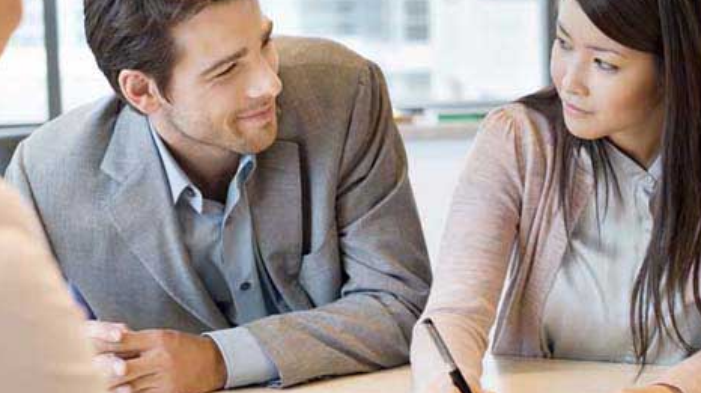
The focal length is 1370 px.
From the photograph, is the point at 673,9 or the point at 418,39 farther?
the point at 418,39

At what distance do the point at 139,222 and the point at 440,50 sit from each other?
8.43 ft

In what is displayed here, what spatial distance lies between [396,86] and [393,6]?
0.26 meters

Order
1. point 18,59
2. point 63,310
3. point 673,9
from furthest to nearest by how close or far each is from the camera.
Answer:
point 18,59, point 673,9, point 63,310

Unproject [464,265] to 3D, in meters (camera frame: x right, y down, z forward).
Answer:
(0.16, 0.10, 1.93)

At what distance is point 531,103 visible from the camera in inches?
80.3

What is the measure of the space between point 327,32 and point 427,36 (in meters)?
0.33

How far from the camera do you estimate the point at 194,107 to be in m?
2.01

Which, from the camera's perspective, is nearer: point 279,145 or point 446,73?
point 279,145

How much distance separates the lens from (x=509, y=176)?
1.98m

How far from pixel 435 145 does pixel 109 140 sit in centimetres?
220

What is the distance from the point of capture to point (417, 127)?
419cm

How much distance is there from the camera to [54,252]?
6.89 ft

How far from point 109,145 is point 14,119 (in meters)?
2.34

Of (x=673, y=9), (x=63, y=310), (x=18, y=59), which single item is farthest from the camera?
(x=18, y=59)

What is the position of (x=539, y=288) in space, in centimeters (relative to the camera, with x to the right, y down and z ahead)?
(27, 13, 199)

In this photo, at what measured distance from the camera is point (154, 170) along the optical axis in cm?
204

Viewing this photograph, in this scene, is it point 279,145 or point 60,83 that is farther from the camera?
point 60,83

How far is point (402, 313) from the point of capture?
1.97 meters

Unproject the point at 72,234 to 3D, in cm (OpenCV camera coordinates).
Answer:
(-42, 6, 207)

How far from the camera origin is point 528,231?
6.54 ft

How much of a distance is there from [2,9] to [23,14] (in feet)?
0.13

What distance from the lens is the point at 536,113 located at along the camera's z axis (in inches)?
79.9
